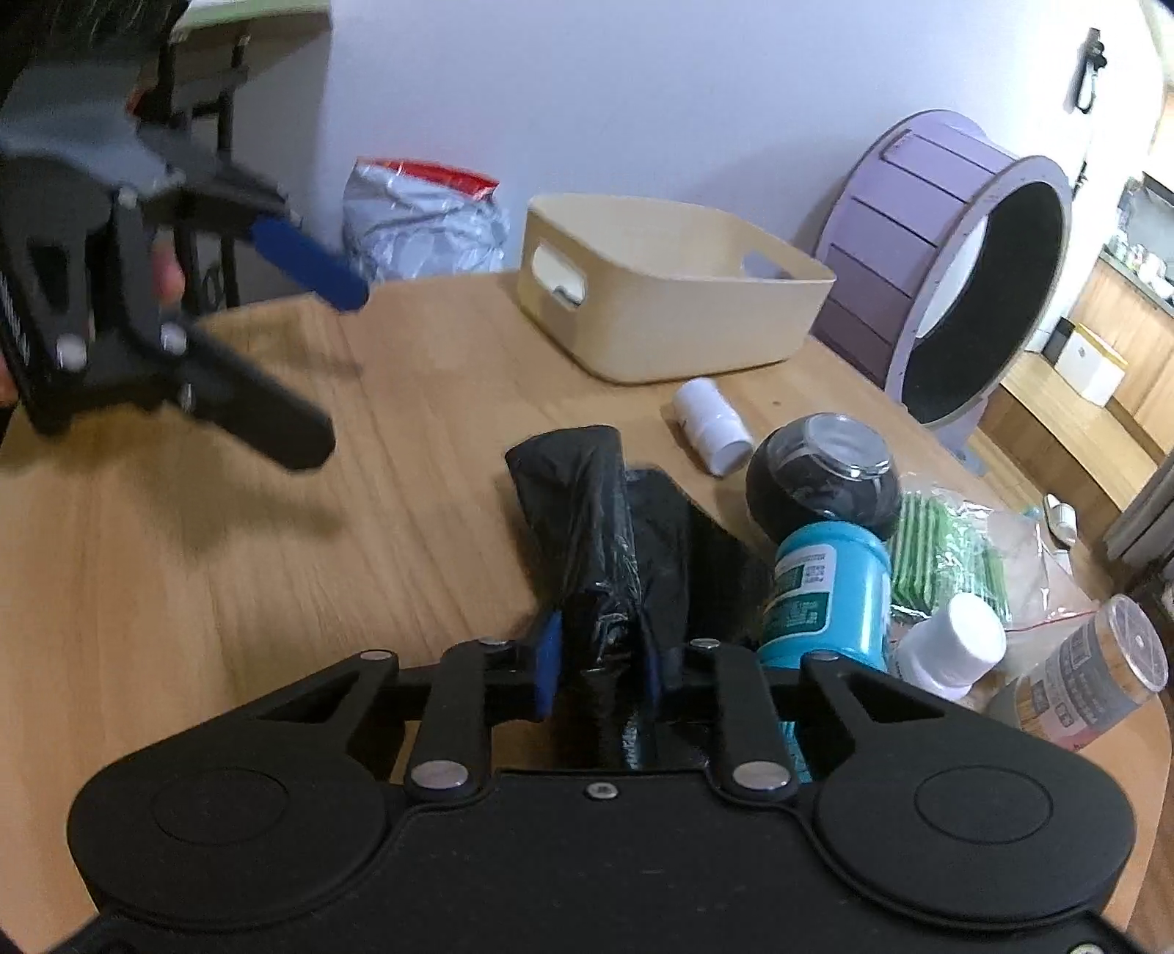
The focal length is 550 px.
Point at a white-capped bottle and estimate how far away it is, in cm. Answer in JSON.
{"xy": [951, 646], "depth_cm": 14.5}
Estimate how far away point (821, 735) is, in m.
0.072
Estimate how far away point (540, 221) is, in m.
0.296
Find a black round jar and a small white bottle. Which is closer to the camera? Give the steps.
Black round jar: at (823, 481), depth ≈ 20.2 cm
Small white bottle: at (711, 427), depth ≈ 26.0 cm
Depths: 20.2 < 26.0
Answer: black round jar
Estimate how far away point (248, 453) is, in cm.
21.2
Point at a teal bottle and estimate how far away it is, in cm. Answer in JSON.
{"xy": [826, 594], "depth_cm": 16.4}
